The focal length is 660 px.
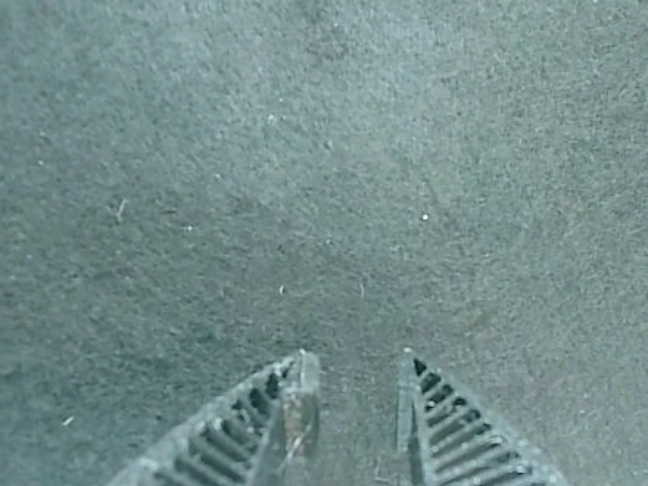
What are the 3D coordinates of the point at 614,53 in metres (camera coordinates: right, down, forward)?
(0.072, -0.047, 0.164)

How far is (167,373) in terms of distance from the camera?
0.13m

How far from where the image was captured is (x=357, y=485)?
136 mm

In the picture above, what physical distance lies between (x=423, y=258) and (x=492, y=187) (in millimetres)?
24

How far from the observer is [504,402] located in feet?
0.47

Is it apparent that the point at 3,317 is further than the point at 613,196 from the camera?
No

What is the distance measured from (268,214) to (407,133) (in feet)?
0.12

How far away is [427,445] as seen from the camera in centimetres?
10.2

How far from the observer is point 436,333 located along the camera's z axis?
5.67 inches

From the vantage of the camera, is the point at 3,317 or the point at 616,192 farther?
the point at 616,192

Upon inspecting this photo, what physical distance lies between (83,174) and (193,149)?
0.86 inches

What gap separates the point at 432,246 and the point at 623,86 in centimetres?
6.6

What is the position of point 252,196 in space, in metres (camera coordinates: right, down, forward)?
(-0.015, -0.010, 0.141)

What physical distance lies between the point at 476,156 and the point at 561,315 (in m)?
0.04

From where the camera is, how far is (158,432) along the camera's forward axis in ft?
0.43

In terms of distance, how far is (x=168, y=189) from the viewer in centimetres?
13.8

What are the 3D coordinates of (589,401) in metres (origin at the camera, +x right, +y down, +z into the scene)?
(0.061, 0.036, 0.149)

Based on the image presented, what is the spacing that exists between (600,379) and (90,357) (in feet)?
0.36

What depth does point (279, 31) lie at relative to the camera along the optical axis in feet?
0.48

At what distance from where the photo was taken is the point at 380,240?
5.70 inches
